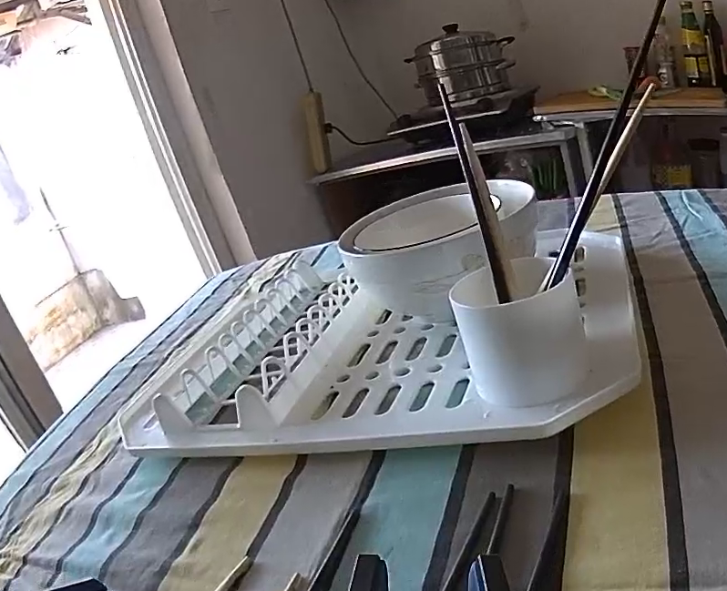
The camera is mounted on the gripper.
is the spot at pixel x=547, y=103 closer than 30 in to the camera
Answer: Nope
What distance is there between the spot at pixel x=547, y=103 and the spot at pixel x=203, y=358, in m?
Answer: About 1.087 m
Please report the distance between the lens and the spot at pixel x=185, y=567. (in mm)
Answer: About 268 mm
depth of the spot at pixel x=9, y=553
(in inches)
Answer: About 13.4 in
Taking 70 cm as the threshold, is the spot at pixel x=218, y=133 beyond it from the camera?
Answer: Yep
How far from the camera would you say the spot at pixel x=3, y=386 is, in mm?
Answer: About 982 mm
